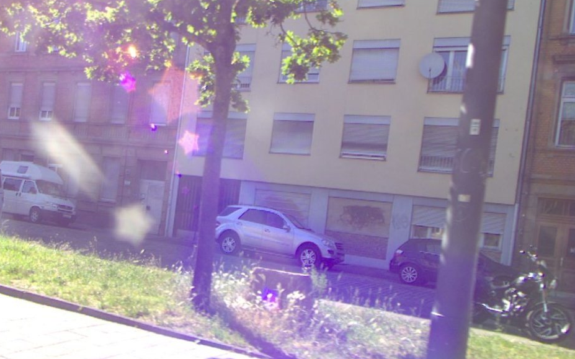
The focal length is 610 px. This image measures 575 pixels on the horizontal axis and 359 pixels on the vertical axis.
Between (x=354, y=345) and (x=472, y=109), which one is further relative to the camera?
(x=354, y=345)

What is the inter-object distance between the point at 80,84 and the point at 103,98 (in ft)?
5.93

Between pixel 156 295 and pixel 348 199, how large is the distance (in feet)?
53.1

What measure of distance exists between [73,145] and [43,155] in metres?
1.98

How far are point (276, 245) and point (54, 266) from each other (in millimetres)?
11509

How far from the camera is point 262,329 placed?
6.66 meters

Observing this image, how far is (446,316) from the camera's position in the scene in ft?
19.8

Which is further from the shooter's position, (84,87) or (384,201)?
(84,87)

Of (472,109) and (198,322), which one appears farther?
(198,322)

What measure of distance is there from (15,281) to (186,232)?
18.9 meters

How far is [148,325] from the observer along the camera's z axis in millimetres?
6390

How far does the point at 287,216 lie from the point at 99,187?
11.7 metres

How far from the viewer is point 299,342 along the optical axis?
639cm

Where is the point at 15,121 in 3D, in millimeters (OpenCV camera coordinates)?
(-14293, -2952, 30785)

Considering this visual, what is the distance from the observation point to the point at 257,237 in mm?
20678

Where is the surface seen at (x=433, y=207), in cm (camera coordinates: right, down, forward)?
(508, 99, 2265)

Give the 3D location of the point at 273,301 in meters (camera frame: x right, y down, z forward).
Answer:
(-0.18, 1.40, 7.30)

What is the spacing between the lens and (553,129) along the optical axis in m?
21.4

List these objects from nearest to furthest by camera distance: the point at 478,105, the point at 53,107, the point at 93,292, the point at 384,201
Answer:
1. the point at 478,105
2. the point at 93,292
3. the point at 384,201
4. the point at 53,107

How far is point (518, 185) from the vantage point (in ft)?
70.9

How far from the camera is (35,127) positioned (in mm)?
30292

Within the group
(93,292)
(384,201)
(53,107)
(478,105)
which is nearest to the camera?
(478,105)

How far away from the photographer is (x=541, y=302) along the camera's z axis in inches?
404
